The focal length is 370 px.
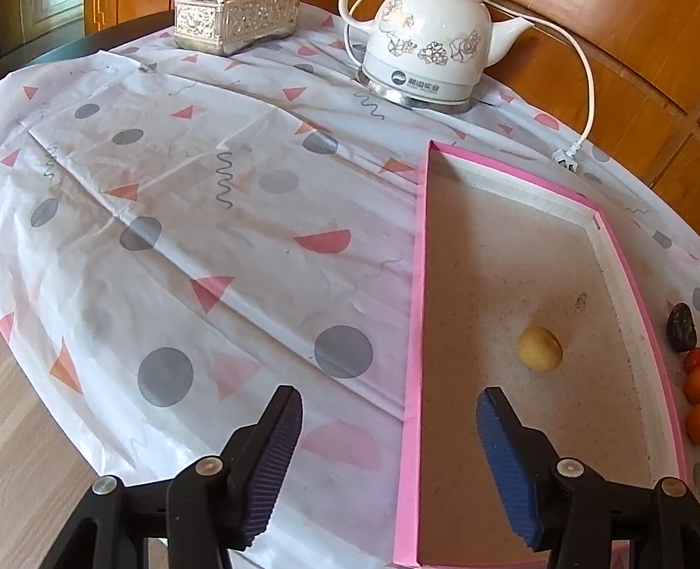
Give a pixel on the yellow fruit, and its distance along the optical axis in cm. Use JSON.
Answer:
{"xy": [540, 350], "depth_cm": 18.6}

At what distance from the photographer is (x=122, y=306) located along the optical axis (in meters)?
0.18

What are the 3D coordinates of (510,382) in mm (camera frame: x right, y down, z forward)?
(91, 56, 195)

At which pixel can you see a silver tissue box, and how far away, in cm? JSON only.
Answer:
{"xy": [236, 14], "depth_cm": 38.7}

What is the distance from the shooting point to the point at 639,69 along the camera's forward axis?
0.32 metres

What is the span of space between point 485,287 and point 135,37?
2.219ft

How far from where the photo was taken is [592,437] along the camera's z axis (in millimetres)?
179

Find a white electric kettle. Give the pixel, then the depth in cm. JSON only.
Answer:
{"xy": [431, 44], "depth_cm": 33.8}

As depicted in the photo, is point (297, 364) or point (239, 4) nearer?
point (297, 364)

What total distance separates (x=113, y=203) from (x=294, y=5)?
44.6 cm

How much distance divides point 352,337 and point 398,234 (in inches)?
3.65

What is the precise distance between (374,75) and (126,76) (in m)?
0.32

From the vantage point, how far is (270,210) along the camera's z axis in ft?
0.82

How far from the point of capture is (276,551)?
0.441 ft

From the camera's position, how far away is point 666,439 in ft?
0.52

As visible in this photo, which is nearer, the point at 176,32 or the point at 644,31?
the point at 644,31

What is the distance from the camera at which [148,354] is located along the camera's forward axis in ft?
0.56

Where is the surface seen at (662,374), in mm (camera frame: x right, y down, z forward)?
(214, 62, 185)

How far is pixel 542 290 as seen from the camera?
0.25 metres

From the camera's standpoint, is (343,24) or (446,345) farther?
(343,24)
